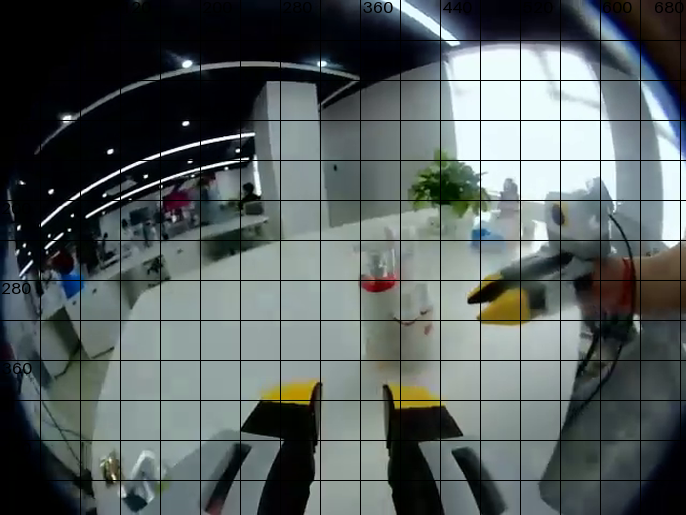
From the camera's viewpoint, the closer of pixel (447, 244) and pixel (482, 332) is pixel (482, 332).
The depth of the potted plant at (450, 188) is 86.8 cm.
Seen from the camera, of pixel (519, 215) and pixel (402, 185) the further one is pixel (402, 185).
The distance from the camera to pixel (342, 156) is 306.8 cm.
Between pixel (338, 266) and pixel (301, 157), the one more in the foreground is pixel (338, 266).
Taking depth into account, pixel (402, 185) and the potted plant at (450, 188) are 181.4 cm apart.
